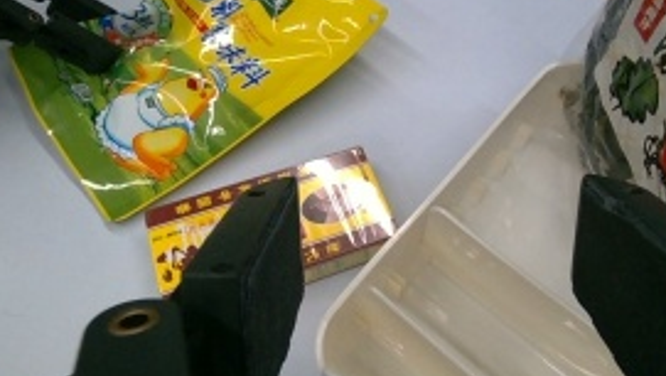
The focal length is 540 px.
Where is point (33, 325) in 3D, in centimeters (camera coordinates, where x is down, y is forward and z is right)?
(6.7, 27.9, -14.5)

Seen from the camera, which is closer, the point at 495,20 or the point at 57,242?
the point at 57,242

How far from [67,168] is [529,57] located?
301mm

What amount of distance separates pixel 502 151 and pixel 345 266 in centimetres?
11.2

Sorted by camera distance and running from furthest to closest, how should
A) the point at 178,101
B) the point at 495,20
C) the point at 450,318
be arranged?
the point at 495,20 → the point at 178,101 → the point at 450,318

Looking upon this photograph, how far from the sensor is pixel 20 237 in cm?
30.2

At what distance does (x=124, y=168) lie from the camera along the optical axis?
0.30 meters

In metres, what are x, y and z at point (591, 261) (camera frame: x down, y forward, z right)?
(0.013, 0.088, 0.045)

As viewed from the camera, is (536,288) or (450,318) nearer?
(536,288)

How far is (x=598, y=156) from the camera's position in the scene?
246mm

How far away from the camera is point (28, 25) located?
0.956 ft

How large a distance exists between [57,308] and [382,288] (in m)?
0.16

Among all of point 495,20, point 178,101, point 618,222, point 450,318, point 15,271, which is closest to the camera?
point 618,222

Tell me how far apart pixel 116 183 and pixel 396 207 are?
154 millimetres

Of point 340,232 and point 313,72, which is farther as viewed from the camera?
point 313,72

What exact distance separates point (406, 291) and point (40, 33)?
0.790 feet

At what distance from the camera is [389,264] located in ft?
0.81

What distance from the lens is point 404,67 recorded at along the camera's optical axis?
1.168 feet

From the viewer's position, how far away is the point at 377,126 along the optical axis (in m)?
0.33

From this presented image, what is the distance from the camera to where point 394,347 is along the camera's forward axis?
25.2cm

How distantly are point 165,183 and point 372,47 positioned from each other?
162mm

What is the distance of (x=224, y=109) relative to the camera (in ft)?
1.06

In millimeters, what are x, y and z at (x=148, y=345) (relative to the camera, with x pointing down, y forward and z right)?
(18, 64, -21)
